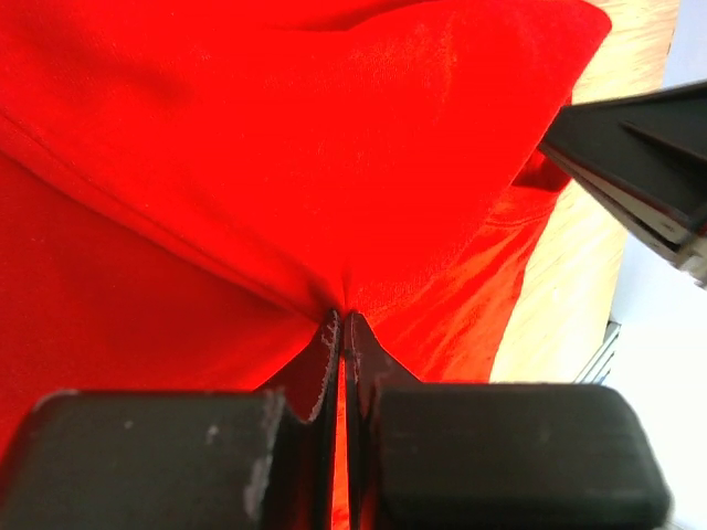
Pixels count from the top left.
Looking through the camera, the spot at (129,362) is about 4 inches away.
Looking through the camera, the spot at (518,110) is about 7 inches away.
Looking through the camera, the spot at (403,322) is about 8 inches away.
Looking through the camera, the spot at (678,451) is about 21 inches away.
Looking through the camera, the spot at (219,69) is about 4 inches away.
